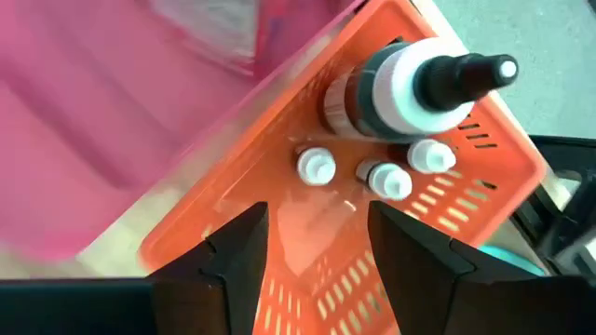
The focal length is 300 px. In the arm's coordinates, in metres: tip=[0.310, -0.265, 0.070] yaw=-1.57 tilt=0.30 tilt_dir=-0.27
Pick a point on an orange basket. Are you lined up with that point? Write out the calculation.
Orange basket: pixel (323, 298)
Where the gripper would land: (303, 187)
Error right in the picture ≈ 0.012 m
Error up in the picture ≈ -0.068 m
Picture right, in the arm's axes = (cos(yaw), sin(yaw)) = (cos(-1.57), sin(-1.57)) = (0.001, -1.000)
Picture up, in the arm's axes = (-sin(yaw), cos(yaw)) = (1.000, 0.001)
Move = error right × picture right + error up × picture up = 0.012 × (0.001, -1.000) + (-0.068) × (1.000, 0.001) = (-0.068, -0.012) m
Target = tip + move = (0.310, -0.265) + (-0.068, -0.012) = (0.242, -0.277) m
Length of the move = √((-0.068)² + (-0.012)²) = 0.069 m
Lined up (within 0.02 m)? 0.069 ≥ 0.02, so no
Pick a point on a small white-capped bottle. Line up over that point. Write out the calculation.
Small white-capped bottle: pixel (386, 178)
Where the gripper would land: (303, 187)
Error right in the picture ≈ 0.036 m
Error up in the picture ≈ 0.010 m
Picture right, in the arm's axes = (cos(yaw), sin(yaw)) = (cos(-1.57), sin(-1.57)) = (0.001, -1.000)
Picture up, in the arm's axes = (-sin(yaw), cos(yaw)) = (1.000, 0.001)
Move = error right × picture right + error up × picture up = 0.036 × (0.001, -1.000) + 0.010 × (1.000, 0.001) = (0.010, -0.036) m
Target = tip + move = (0.310, -0.265) + (0.010, -0.036) = (0.320, -0.301) m
Length of the move = √(0.010² + (-0.036)²) = 0.037 m
Lined up before moving (within 0.02 m)? 0.037 ≥ 0.02, so no
